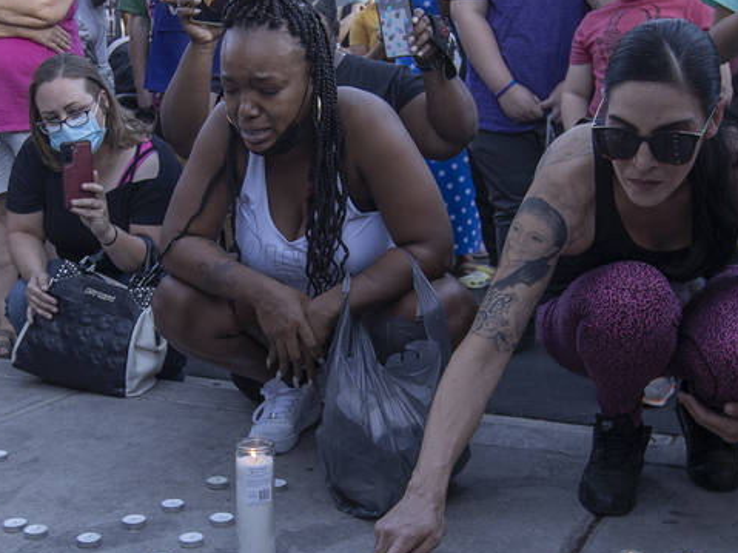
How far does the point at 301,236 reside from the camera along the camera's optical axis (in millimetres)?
3362

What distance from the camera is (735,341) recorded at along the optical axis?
265cm

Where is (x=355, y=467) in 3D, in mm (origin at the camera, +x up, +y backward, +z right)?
(-503, -2816, -38)

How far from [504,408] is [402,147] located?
1391 mm

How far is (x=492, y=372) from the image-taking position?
2.44 metres

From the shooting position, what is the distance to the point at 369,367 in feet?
9.42

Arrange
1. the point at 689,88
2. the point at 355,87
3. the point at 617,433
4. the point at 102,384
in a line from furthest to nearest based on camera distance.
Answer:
the point at 102,384, the point at 355,87, the point at 617,433, the point at 689,88

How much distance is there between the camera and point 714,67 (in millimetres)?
2471

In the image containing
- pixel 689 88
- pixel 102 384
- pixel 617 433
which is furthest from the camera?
pixel 102 384

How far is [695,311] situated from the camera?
9.21 feet

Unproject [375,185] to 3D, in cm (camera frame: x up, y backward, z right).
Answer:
(27, -314, 2)

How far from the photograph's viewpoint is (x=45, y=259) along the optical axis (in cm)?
441

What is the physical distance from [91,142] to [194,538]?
1917mm

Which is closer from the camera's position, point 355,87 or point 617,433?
point 617,433

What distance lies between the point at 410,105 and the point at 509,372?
1.44 meters

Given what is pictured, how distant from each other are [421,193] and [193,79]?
4.04 feet

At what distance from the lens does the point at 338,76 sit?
3509 mm

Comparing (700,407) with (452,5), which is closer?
(700,407)

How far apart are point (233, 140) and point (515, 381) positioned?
181 cm

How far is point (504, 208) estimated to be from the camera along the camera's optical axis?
476cm

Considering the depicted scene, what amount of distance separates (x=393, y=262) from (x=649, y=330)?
760 mm

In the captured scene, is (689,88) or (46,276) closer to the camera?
(689,88)

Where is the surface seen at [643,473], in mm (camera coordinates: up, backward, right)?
(-575, -3144, 797)
